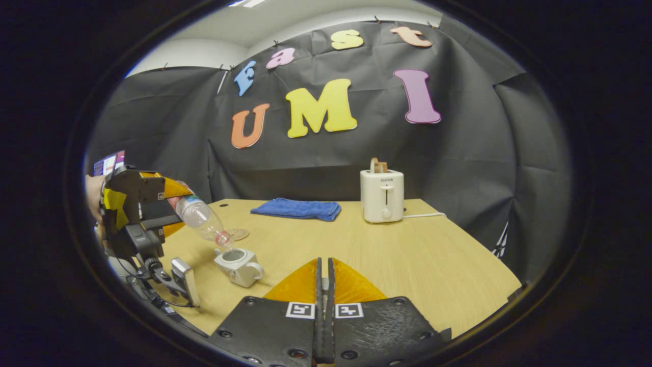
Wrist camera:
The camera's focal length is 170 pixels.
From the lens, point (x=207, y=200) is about 96.5 centimetres away.
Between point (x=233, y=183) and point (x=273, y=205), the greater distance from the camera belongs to point (x=233, y=183).
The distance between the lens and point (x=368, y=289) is 8.4 centimetres.
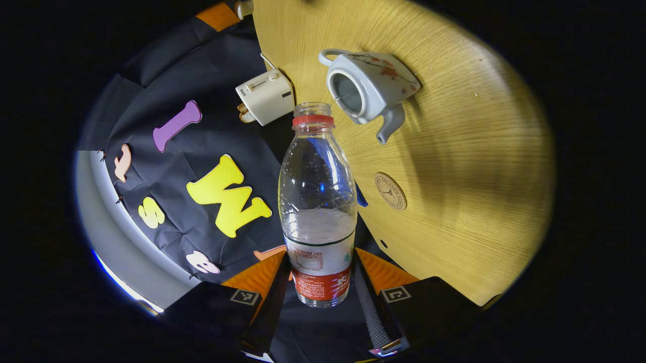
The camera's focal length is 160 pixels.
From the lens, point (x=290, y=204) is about 10.3 centimetres away.
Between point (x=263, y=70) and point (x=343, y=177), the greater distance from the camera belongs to point (x=263, y=70).
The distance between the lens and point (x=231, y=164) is 56.9 centimetres.
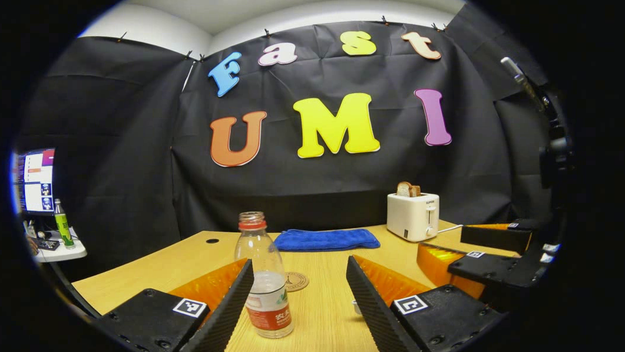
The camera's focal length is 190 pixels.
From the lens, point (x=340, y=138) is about 72.7 centimetres away.
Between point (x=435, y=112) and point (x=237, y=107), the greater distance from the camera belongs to point (x=237, y=107).
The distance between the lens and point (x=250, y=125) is 81.2 centimetres.
